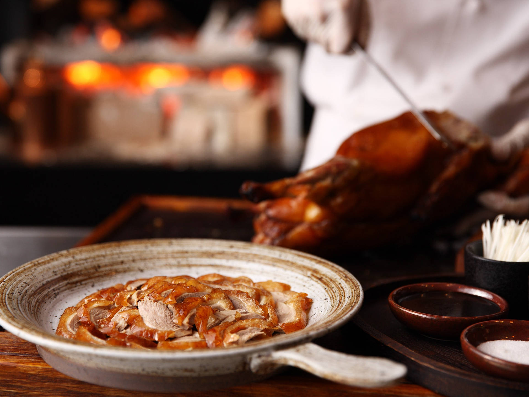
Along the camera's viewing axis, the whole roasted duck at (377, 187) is 32.8 in out.
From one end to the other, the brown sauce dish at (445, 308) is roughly 3.8 in.
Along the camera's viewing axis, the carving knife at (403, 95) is 32.5 in out.
